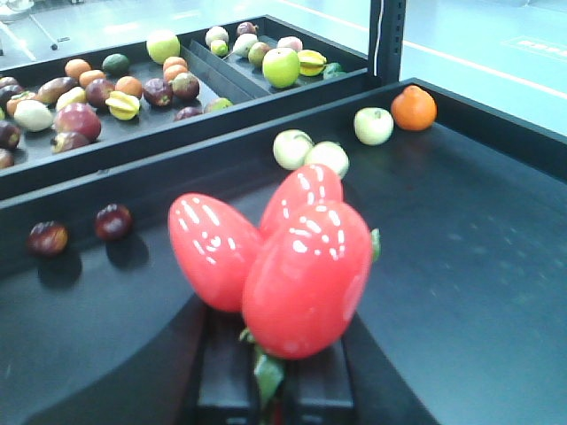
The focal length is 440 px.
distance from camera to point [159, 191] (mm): 886
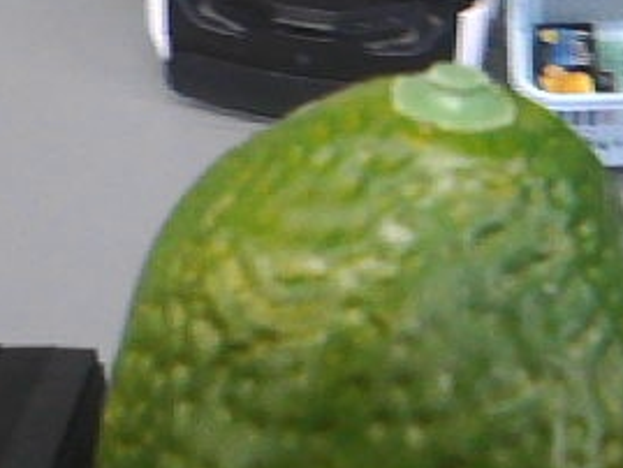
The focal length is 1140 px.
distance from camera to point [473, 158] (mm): 103
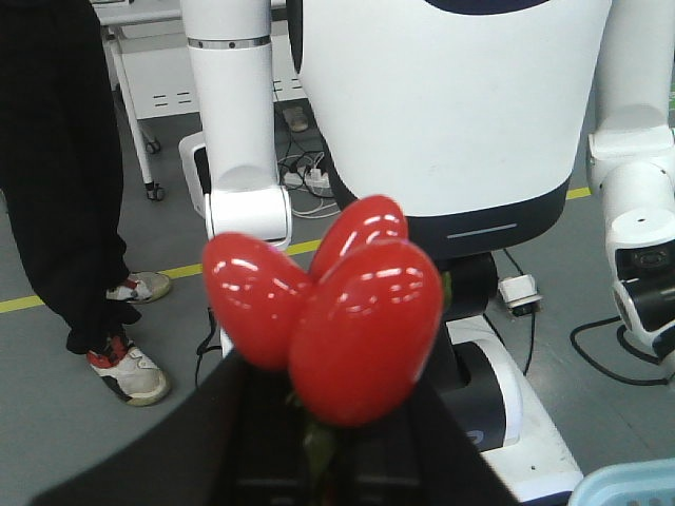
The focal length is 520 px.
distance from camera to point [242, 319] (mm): 92
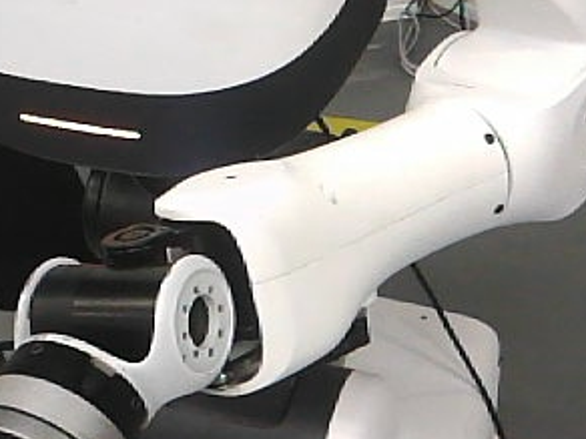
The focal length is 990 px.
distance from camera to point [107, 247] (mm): 424
